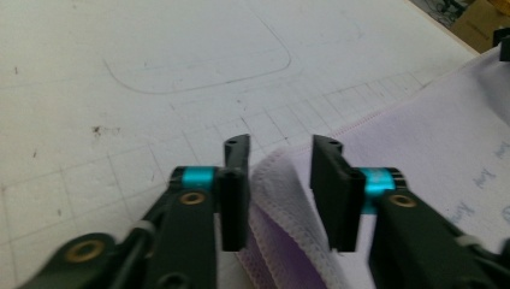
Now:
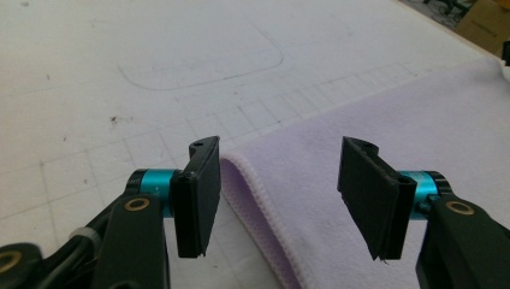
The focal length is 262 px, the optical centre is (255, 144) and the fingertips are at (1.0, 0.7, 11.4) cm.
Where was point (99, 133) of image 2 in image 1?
[78, 147]
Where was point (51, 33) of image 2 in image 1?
[21, 12]
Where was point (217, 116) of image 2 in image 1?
[217, 129]
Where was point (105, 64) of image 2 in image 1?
[88, 57]
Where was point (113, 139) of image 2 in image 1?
[96, 155]
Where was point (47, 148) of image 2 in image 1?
[11, 167]
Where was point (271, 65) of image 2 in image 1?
[278, 68]
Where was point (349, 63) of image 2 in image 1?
[359, 69]
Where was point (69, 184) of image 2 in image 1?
[38, 216]
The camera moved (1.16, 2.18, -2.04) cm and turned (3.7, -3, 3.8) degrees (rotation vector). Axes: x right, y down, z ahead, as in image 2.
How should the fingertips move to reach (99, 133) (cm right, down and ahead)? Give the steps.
Same point in image 1: (78, 147)
Lens distortion: small
Without the rotation = (78, 147) rotated by (-3.7, 3, -3.8) degrees = (98, 175)
Shift in y = 175 - 133 = 42 px
Pixels from centre = 175 - 144 = 31 px
Depth = (focal length · move down - pixels from centre · move ahead) / shift = (262 · 2.18 - 31 · (-2.04)) / 42 = (571.16 - (-63.24)) / 42 = 634.4 / 42 = 15.1 cm
Right of the camera = (x - centre x) · depth / focal length = (99 - 255) · 15.1 / 262 = -9.0 cm
Down from the camera = (y - centre y) · depth / focal length = (133 - 144) · 15.1 / 262 = -0.6 cm
From the fingertips = (right, down, depth) - fingertips = (-9.0, -0.6, 15.1) - (1.0, 0.7, 11.4) = (-10.0, -1.3, 3.7) cm
Between the fingers? no
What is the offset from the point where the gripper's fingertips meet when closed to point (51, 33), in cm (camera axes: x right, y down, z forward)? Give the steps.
Same point in image 1: (21, 12)
Lens distortion: small
Without the rotation = (21, 12) rotated by (-3.7, 3, -3.8) degrees = (43, 52)
Shift in y = 52 - 33 = 19 px
Pixels from centre = 52 - 144 = -92 px
Depth = (focal length · move down - pixels from centre · move ahead) / shift = (262 · 2.18 - (-92) · (-2.04)) / 19 = (571.16 - 187.68) / 19 = 383.48 / 19 = 20.2 cm
Right of the camera ≈ -15.9 cm
Down from the camera ≈ -8.7 cm
From the fingertips = (right, down, depth) - fingertips = (-15.9, -8.7, 20.2) - (1.0, 0.7, 11.4) = (-16.9, -9.4, 8.8) cm
Between the fingers? no
